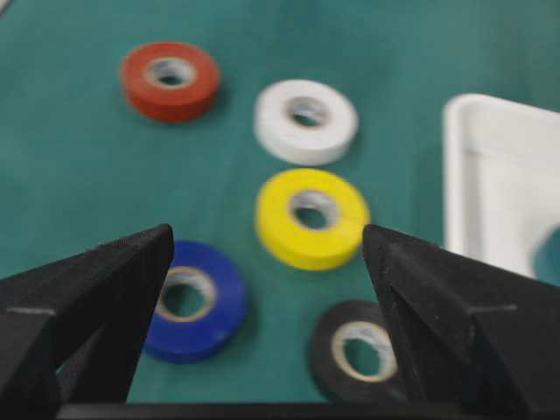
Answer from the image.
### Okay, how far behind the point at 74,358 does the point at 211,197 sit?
0.278 metres

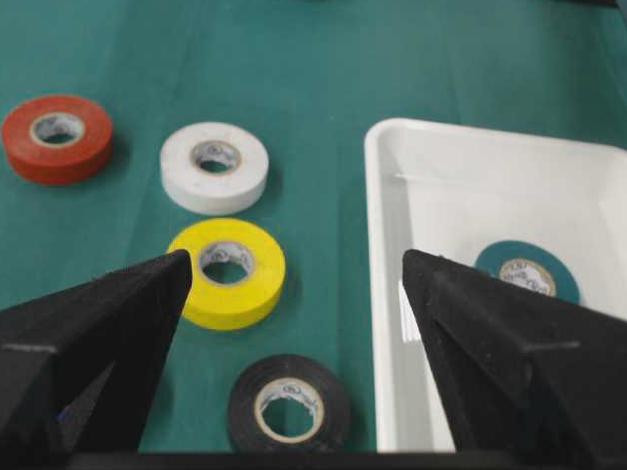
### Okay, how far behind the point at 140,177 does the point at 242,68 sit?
0.097 metres

